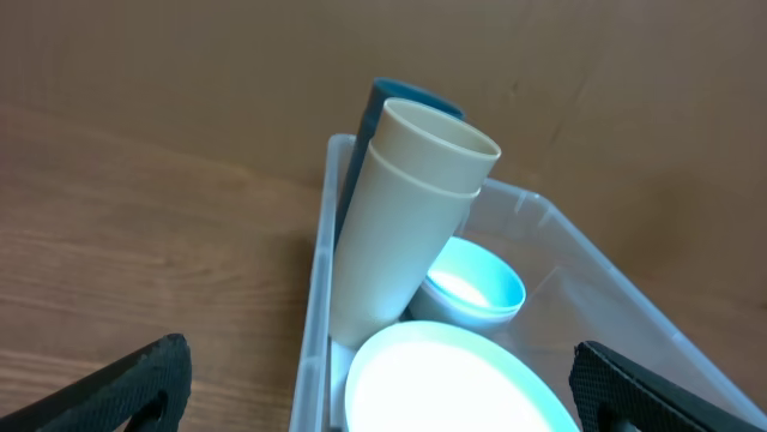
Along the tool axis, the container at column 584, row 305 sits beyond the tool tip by 0.232 meters.
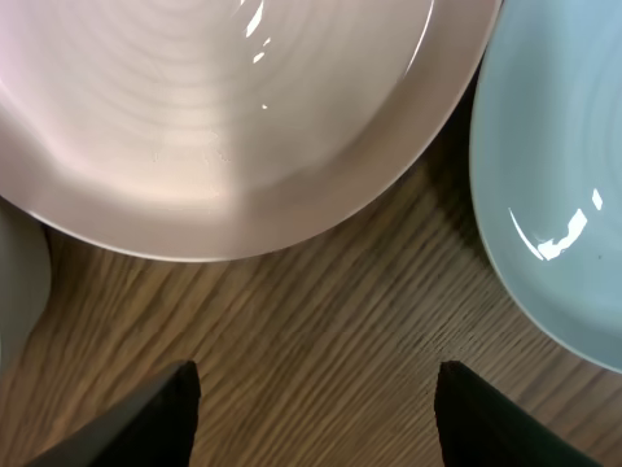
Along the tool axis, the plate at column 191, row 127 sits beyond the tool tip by 0.076 meters.
